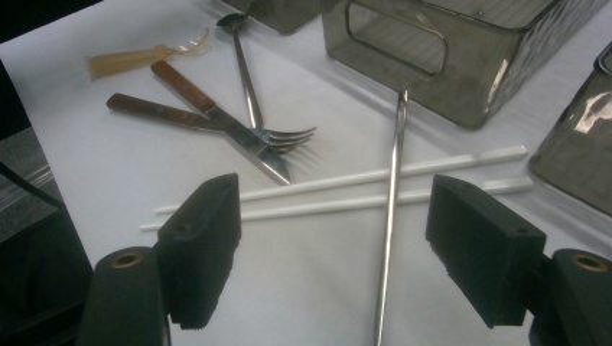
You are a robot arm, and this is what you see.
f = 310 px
**Question:** Let me know the depth of pixel column 23, row 88.
**Answer:** Depth: 328 mm.

**Question:** is pixel column 565, row 154 closer than 400 mm to the camera
Reply YES or NO.
**Answer:** YES.

**Question:** distance from pixel column 417, row 154 to pixel column 18, row 18?
**Answer:** approx 1254 mm

**Question:** Pixel column 350, row 227 — depth?
**Answer:** 190 mm or so.

**Question:** how far away is pixel column 259, row 240 from pixel column 565, row 154
**Answer:** Looks like 178 mm.

**Question:** Pixel column 412, row 33 — depth?
**Answer:** Roughly 267 mm from the viewpoint.

